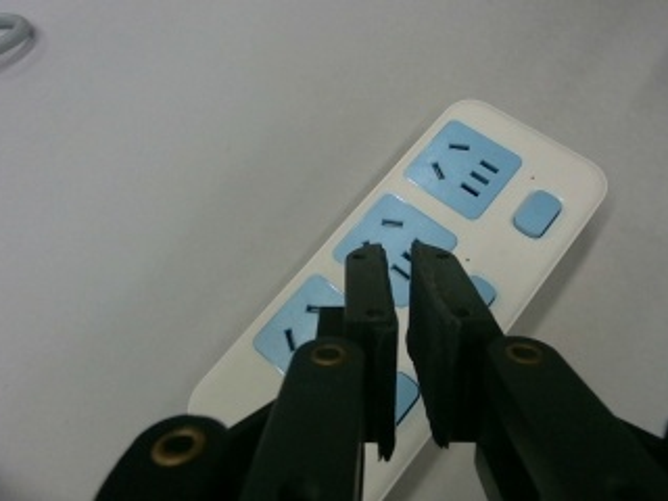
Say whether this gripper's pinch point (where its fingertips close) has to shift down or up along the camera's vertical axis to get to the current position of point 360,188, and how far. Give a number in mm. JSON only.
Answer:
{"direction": "up", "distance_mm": 36}

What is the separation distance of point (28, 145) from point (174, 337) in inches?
5.70

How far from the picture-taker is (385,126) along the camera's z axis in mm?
222

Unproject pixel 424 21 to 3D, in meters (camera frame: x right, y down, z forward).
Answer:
(0.050, -0.125, 0.244)

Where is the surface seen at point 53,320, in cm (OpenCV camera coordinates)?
(-12.5, 3.1, 20.9)

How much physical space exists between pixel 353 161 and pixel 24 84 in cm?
20.2

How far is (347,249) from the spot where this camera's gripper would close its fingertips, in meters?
0.057

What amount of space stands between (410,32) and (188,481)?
0.809 ft

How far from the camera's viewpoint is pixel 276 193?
0.711ft

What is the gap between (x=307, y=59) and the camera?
0.246 m

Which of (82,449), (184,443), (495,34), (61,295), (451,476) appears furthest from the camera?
(495,34)

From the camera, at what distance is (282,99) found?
9.37 inches

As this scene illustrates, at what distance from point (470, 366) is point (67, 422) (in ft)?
0.595

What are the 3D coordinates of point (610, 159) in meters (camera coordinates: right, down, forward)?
(0.125, -0.041, 0.196)

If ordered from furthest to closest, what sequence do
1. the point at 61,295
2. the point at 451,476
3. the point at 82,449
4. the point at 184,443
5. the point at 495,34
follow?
the point at 495,34, the point at 61,295, the point at 82,449, the point at 451,476, the point at 184,443

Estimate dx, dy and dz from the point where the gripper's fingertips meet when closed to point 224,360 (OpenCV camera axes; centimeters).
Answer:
(-5.4, 3.0, 4.7)

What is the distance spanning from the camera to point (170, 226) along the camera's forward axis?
219 mm

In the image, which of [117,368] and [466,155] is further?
[117,368]

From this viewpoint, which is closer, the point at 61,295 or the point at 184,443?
the point at 184,443

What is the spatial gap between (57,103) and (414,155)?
0.208 m

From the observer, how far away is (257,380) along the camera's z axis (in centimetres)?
15.5

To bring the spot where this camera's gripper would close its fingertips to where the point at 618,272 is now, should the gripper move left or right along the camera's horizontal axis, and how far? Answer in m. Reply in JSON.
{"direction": "right", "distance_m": 0.099}

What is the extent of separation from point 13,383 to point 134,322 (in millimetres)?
56

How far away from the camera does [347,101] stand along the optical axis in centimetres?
23.1

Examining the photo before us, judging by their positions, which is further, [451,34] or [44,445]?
[451,34]

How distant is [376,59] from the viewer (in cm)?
23.9

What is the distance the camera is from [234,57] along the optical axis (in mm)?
255
